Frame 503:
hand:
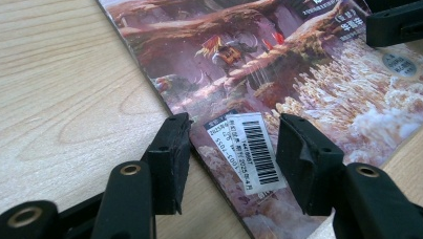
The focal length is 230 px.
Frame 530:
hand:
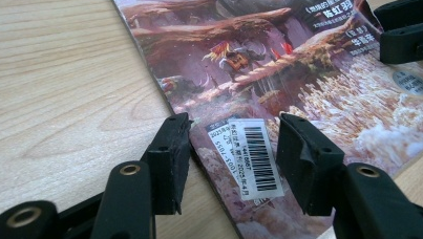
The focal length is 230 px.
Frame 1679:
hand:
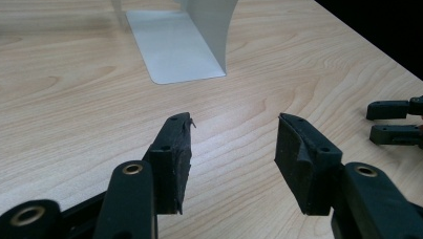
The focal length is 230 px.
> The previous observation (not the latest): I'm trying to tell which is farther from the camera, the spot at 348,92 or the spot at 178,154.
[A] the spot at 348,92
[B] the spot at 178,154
A
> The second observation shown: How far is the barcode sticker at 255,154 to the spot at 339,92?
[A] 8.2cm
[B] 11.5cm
A
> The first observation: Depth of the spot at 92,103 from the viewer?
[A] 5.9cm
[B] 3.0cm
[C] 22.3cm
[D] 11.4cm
D
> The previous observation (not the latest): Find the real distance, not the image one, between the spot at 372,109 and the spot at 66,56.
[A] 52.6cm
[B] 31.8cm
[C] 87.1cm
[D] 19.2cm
D
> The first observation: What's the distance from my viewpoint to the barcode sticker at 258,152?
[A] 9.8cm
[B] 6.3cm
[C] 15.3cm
A
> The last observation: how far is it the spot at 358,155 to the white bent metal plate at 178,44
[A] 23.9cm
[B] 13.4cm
A
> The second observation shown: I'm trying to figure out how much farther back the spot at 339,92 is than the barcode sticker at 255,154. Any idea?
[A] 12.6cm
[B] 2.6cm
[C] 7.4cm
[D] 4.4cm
D
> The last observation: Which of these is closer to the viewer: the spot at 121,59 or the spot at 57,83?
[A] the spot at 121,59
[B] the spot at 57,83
B
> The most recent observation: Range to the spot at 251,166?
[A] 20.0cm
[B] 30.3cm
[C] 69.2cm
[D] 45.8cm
A
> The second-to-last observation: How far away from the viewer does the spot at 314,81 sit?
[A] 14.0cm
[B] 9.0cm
A
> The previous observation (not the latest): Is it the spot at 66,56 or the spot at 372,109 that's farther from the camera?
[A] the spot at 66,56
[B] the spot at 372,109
B
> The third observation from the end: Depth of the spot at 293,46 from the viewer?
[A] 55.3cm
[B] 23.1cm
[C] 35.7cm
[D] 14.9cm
D
